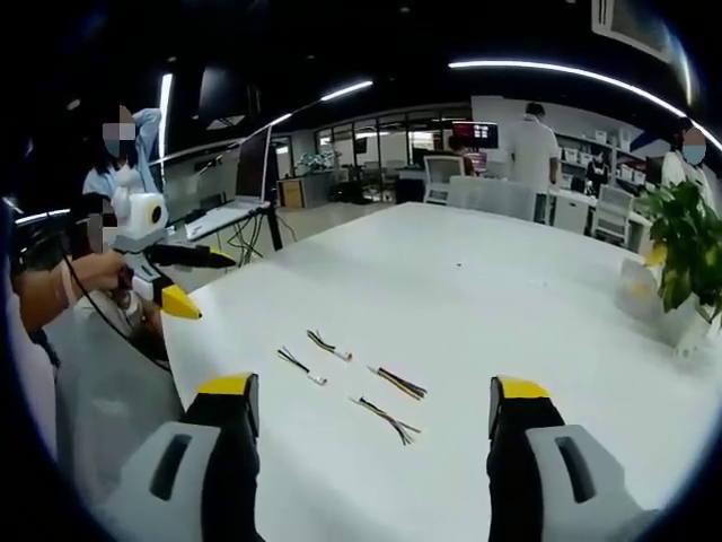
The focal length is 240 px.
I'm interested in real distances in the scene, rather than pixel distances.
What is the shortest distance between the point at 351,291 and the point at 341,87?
5.51 metres

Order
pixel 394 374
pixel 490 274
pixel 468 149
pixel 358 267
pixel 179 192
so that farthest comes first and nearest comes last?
1. pixel 179 192
2. pixel 468 149
3. pixel 358 267
4. pixel 490 274
5. pixel 394 374

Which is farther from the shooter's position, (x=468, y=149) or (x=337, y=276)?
(x=468, y=149)

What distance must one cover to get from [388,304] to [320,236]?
1.529 feet

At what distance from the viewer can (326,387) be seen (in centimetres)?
26.9

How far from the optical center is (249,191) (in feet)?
2.22

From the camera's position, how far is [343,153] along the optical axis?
18.335ft

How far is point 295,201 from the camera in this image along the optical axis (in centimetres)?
494.9

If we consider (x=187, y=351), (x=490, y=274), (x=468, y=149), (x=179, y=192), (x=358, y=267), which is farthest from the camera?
(x=179, y=192)

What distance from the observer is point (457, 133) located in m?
2.88

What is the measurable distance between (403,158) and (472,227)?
5.25 metres

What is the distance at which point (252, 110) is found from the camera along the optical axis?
0.62 metres

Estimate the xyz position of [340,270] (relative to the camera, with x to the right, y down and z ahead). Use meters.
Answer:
(-0.070, -0.011, 0.550)

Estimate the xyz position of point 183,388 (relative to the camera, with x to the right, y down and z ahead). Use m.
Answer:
(-0.281, 0.171, 0.243)

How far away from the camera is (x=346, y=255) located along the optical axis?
626mm

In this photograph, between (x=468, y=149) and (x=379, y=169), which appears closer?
(x=468, y=149)

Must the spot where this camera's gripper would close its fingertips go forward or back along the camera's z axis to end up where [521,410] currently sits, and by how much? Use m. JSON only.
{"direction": "back", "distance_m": 0.062}

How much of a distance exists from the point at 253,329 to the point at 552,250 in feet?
2.68

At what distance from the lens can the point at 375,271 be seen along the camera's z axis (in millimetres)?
533

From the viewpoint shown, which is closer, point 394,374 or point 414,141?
point 394,374

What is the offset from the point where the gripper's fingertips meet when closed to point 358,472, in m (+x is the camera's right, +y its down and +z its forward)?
(-0.023, 0.135, 0.043)

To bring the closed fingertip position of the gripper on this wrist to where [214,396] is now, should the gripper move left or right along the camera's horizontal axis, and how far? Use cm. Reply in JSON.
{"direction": "left", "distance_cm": 7.6}

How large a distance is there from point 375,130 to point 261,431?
20.677 feet

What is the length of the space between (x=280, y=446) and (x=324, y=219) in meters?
4.01

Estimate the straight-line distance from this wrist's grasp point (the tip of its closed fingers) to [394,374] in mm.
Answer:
171

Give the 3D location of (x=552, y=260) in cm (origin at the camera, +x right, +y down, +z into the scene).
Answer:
(50.7, -4.2, 51.9)

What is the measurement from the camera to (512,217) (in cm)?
90.3
